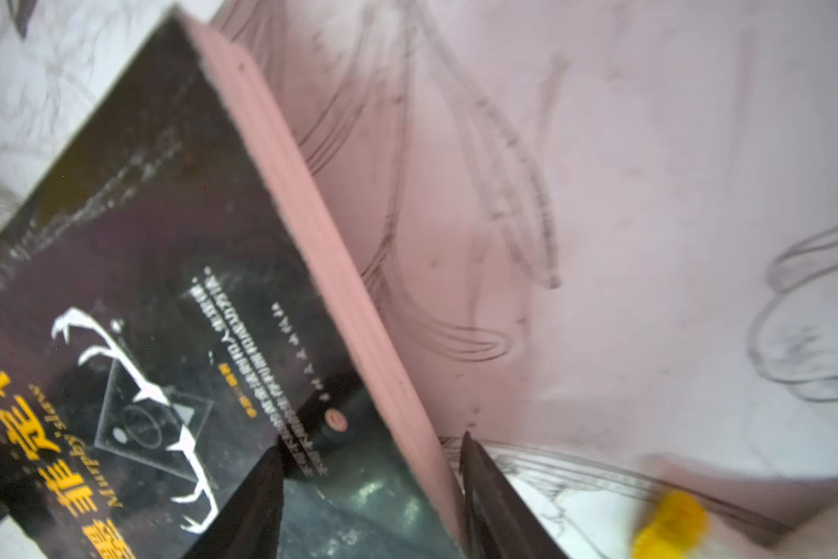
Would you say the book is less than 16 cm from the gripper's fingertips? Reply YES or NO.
YES

